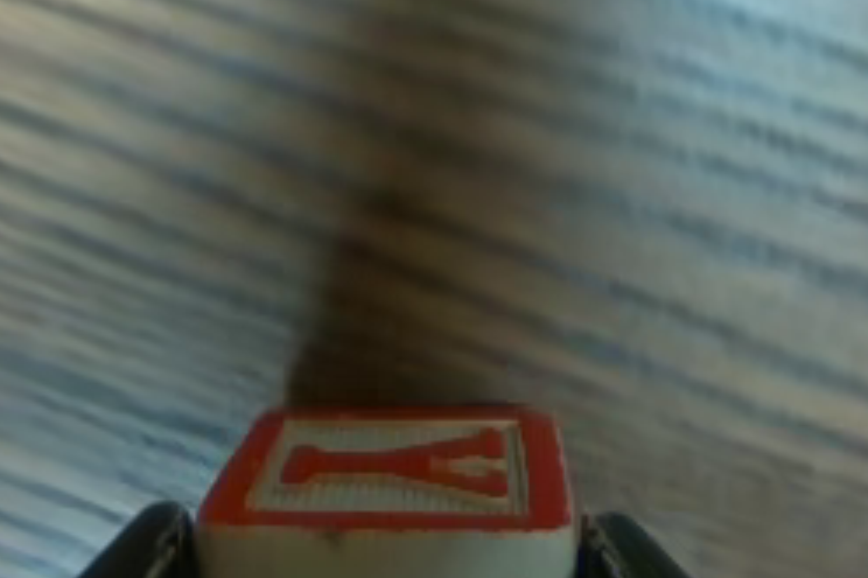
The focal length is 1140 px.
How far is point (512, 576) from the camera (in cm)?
8.5
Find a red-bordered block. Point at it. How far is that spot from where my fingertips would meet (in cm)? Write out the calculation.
Where the fingertips would meet: at (383, 573), depth ≈ 9.5 cm
Red-bordered block: at (432, 464), depth ≈ 9.9 cm
Ahead = object depth − fingertip depth = 9.9 − 9.5 = 0.4 cm
Right of the fingertips ≈ 0.4 cm
Down from the fingertips ≈ -0.8 cm
Distance = √(ahead² + right² + down²) = √(0.4² + 0.4² + (-0.8)²) = 1.0 cm
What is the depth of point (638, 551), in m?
0.083
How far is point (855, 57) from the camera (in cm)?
11.2
